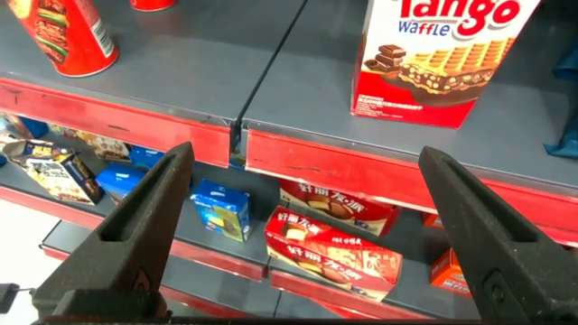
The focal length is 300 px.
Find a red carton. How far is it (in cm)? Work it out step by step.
Position in the image: (348, 261)
Edge pixels: (266, 229), (396, 281)
Apparent size = sqrt((396 - 266)^2 + (281 - 229)^2) = 140 px
Real size ≈ 23.8 cm
Depth = focal length * real size / apparent size = 300 * 23.8 / 140 = 51.0 cm
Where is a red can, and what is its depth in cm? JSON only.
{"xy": [60, 22], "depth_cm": 29.3}
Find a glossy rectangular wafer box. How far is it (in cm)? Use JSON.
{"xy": [436, 43], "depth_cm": 21.6}
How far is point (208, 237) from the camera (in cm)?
65.1
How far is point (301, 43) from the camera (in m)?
0.368
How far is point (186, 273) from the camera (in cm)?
98.5
